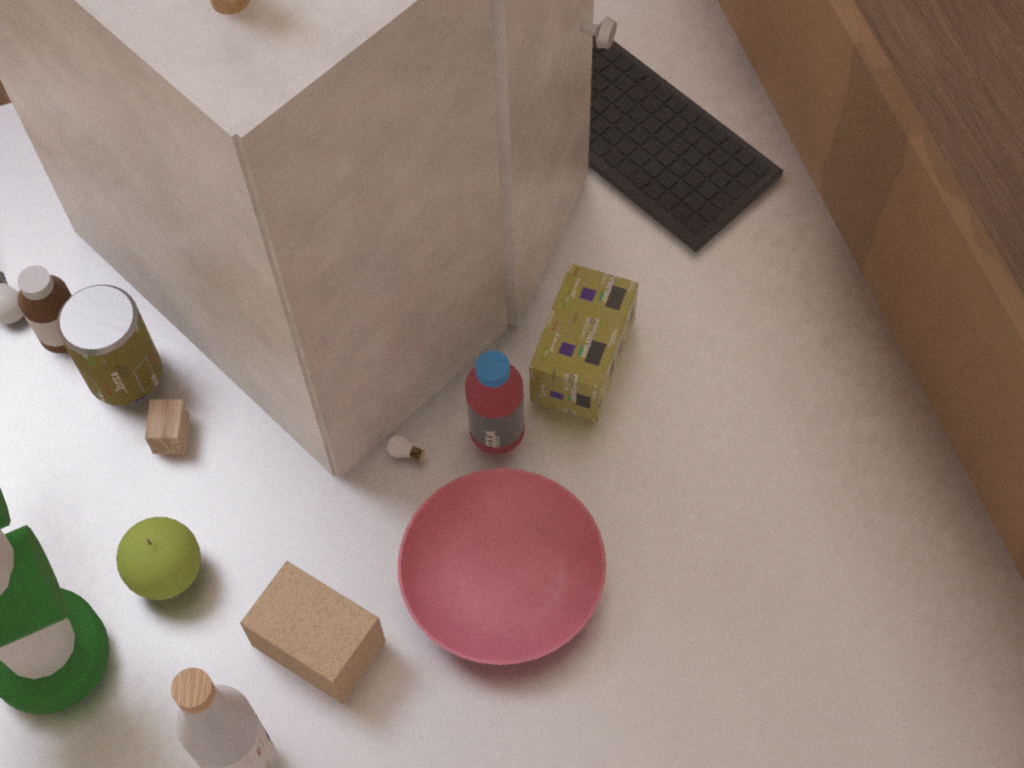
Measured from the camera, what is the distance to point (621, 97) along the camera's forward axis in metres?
1.673

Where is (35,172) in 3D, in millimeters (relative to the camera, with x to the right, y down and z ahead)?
(-495, -220, 1663)

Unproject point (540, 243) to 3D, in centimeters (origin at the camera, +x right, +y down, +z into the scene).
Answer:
(2.7, -13.5, 153.4)

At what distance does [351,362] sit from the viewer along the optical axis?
4.445ft

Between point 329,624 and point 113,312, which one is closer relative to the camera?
point 329,624

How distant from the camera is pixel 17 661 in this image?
133.3cm

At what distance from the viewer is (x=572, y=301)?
1496 millimetres

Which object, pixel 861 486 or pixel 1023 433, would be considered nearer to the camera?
pixel 1023 433

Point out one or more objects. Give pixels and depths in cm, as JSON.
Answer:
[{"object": "bowl", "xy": [501, 566], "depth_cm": 144.8}, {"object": "bottle", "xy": [495, 403], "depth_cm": 141.9}]

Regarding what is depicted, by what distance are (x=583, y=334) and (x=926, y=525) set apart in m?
0.358

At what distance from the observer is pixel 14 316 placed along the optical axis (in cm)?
156.0

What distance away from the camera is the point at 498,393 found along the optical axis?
141.3 cm

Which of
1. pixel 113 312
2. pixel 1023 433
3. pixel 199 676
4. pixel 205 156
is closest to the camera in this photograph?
pixel 205 156

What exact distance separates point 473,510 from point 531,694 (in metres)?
0.176

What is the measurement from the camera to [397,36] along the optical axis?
1.082 meters

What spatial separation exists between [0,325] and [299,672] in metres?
0.483

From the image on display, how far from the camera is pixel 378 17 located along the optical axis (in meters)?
1.065

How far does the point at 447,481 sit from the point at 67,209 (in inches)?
18.42
